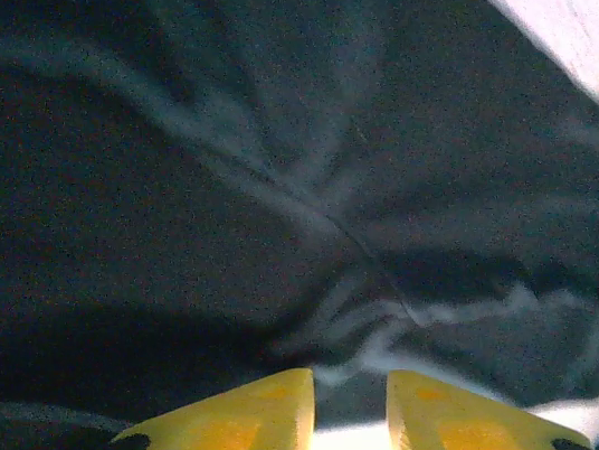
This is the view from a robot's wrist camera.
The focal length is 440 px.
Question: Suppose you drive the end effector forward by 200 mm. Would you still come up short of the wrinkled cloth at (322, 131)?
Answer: No.

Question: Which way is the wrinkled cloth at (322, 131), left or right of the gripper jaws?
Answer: left

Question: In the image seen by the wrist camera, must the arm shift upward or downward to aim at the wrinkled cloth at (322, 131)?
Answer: up

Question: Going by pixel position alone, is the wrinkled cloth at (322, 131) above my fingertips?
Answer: Yes.

